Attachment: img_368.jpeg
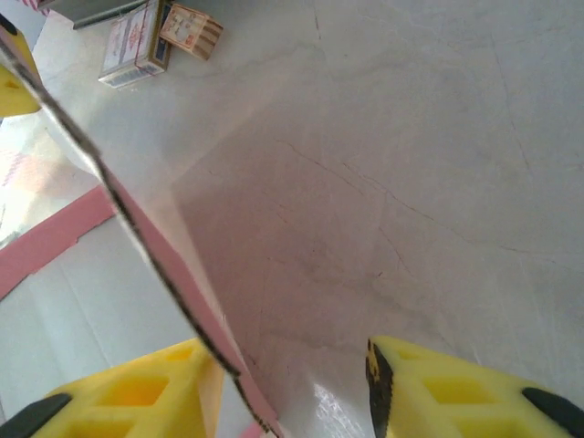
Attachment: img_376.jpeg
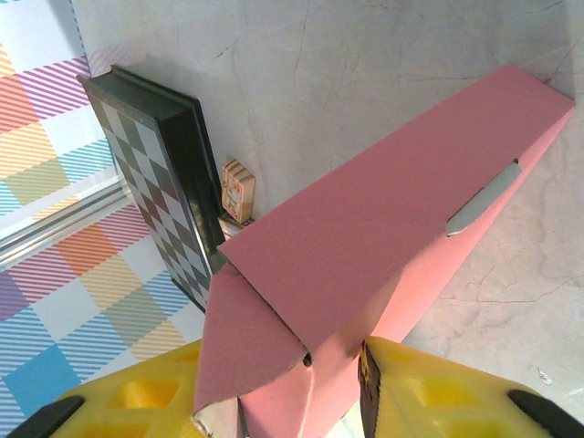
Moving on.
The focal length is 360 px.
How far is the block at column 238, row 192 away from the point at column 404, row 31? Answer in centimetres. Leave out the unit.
19.5
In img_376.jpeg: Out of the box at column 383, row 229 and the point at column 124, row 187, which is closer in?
box at column 383, row 229
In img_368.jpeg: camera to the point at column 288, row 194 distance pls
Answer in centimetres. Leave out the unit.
20.5
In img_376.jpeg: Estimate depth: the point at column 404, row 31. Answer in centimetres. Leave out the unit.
15.1
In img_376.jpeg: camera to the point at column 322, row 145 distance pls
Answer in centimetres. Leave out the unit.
22.6
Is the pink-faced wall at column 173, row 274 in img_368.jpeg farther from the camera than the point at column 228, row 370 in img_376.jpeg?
yes
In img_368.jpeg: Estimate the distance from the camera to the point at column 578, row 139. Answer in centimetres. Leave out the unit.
12.9
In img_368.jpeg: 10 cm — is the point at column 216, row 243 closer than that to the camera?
no
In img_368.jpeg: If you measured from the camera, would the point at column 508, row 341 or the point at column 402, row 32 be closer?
point at column 508, row 341
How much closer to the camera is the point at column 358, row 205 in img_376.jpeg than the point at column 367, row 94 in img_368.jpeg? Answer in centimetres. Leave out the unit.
9.8
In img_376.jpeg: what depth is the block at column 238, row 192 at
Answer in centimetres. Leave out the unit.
31.3
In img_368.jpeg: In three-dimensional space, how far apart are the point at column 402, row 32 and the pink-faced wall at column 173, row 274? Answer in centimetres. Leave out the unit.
20.4
